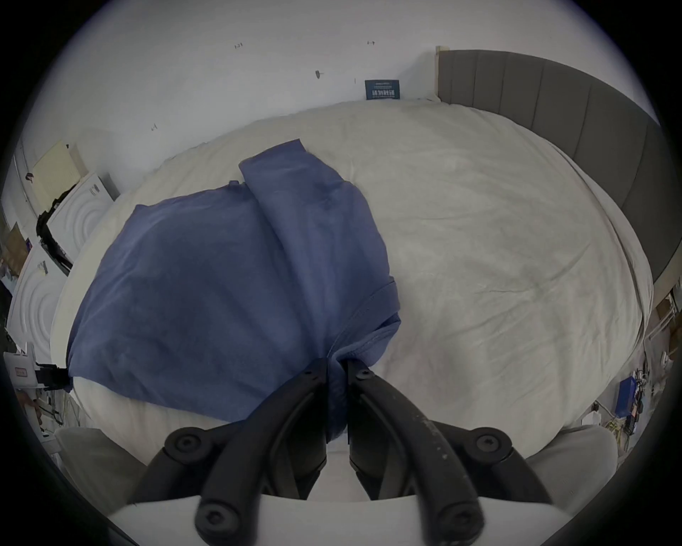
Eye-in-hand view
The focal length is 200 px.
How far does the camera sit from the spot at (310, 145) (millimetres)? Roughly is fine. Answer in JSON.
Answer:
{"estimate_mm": 332}
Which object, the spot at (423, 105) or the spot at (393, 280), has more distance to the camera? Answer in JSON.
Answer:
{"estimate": "spot at (423, 105)"}
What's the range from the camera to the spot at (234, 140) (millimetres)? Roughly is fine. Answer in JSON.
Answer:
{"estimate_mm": 528}
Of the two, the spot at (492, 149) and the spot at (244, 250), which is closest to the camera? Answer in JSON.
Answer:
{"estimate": "spot at (244, 250)"}
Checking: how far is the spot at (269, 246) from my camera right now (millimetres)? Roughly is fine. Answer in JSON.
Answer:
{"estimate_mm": 184}
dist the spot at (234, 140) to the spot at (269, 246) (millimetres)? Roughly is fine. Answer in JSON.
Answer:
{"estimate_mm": 624}
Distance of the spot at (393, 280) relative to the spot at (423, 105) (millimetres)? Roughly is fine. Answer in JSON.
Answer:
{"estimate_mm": 796}
